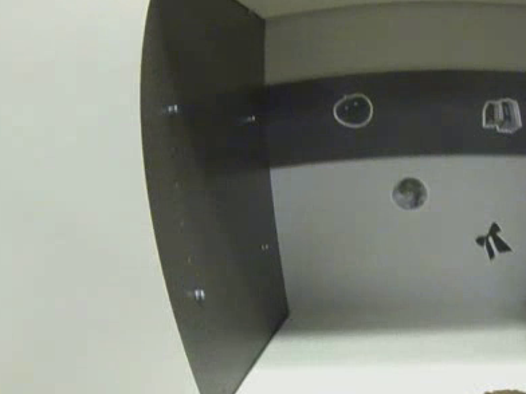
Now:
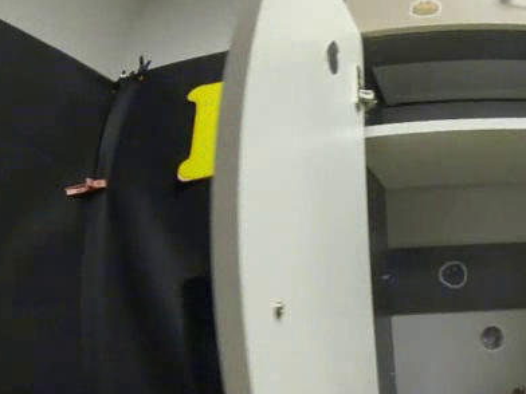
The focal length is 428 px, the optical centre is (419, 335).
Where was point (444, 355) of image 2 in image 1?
[343, 217]
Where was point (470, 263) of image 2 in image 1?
[377, 94]
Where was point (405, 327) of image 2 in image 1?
[287, 182]
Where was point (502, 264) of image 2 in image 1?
[424, 96]
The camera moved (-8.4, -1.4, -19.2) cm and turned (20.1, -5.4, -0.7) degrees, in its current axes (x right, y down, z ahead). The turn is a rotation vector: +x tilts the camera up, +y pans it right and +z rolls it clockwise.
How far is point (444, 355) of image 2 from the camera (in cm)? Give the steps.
Match in image 1: (343, 217)
Lens distortion: too large to triangulate
Depth: about 70.2 cm
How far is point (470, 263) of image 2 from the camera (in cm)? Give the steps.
Match in image 1: (377, 94)
Lens distortion: too large to triangulate
Depth: about 68.3 cm
